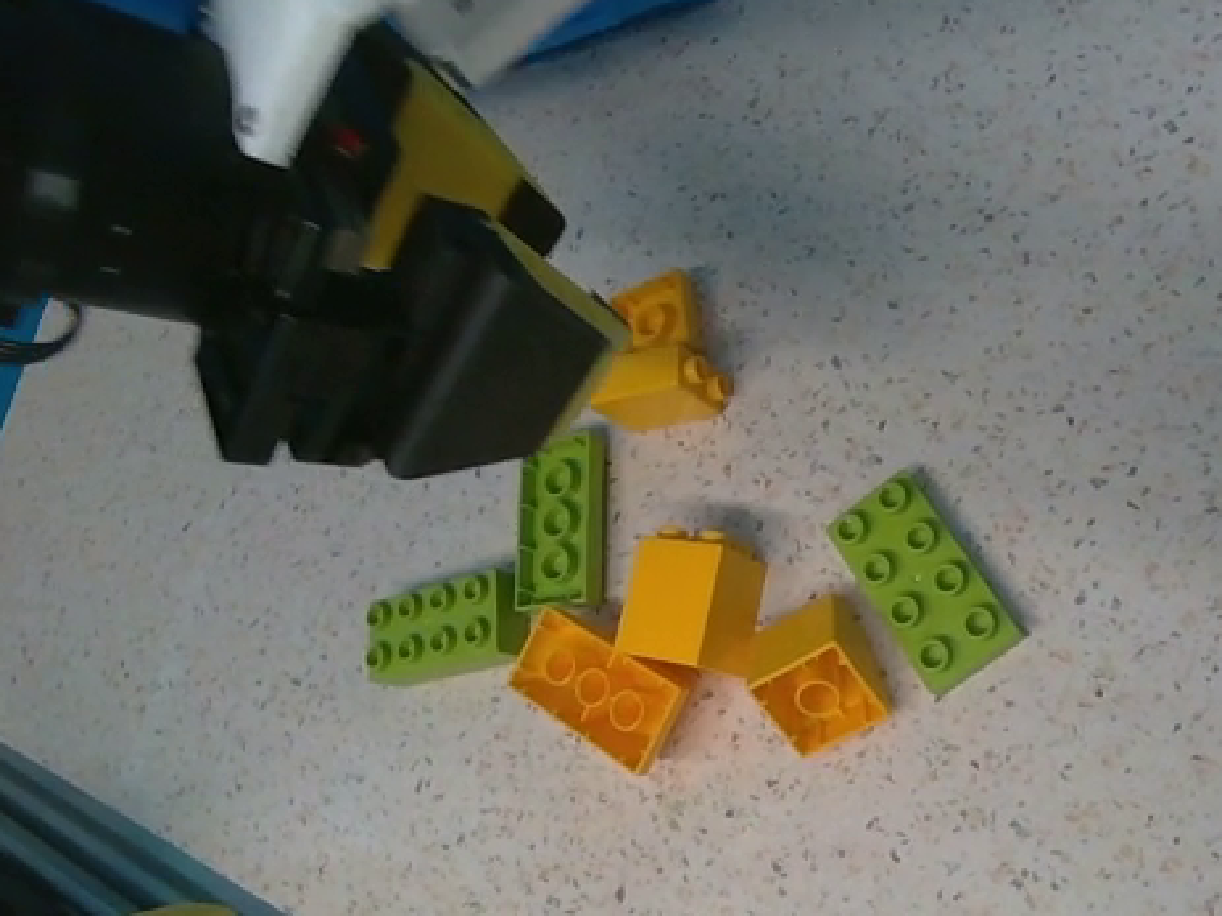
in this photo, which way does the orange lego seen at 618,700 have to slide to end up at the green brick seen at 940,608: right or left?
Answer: Right.
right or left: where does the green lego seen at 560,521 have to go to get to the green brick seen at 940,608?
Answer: Right.
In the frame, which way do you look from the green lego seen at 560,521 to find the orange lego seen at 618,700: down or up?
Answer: Down.
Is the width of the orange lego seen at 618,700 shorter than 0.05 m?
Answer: Yes.
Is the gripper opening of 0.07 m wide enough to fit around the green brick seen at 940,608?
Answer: Yes.
